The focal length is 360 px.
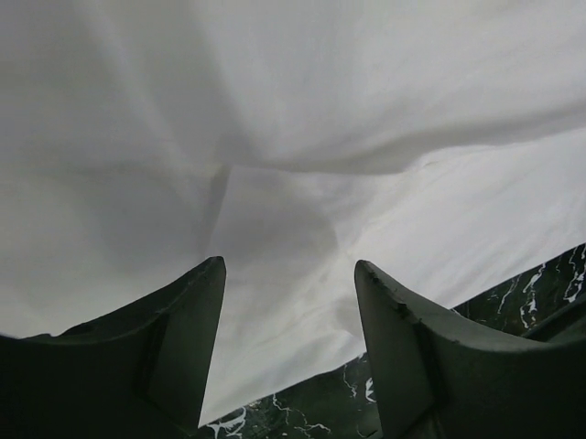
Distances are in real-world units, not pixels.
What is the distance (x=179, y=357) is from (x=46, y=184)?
88 millimetres

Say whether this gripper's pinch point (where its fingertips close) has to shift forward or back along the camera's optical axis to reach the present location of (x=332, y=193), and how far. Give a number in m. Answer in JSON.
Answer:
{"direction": "forward", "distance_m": 0.020}

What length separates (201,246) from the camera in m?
0.157

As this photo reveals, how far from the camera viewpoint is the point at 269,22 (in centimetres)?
13.3

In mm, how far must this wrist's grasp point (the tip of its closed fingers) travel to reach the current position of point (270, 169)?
43

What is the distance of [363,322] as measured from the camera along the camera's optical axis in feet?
0.448

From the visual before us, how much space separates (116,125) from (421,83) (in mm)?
136

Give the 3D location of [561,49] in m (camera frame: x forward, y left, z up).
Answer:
(0.195, -0.148, 0.096)

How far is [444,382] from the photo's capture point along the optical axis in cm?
6.5

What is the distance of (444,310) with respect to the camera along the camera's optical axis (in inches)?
3.64

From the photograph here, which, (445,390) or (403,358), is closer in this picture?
(445,390)

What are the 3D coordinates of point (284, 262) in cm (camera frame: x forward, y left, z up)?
(17.6, 0.5, -2.0)

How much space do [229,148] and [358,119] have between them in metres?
0.062

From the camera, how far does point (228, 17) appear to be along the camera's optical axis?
12.7 cm

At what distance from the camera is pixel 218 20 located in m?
0.126

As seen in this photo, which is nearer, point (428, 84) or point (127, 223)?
point (127, 223)

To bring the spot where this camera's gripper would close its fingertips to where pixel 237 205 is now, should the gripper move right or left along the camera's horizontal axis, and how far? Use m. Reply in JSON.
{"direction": "left", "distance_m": 0.023}

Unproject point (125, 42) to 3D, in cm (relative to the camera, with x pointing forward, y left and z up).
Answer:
(11.8, 5.6, 6.0)

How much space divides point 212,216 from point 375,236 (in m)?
0.093

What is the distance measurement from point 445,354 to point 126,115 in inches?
4.92

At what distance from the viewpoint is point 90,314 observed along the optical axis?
0.152m

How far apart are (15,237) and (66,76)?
67mm

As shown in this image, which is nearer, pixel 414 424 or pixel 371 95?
pixel 414 424

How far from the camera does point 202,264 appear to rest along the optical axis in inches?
5.24

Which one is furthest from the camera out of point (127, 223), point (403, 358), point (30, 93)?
point (127, 223)

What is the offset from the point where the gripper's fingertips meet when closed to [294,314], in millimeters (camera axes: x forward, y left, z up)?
(50, -2, -32)

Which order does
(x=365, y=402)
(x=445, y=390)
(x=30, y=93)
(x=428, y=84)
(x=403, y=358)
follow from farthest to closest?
(x=365, y=402), (x=428, y=84), (x=30, y=93), (x=403, y=358), (x=445, y=390)
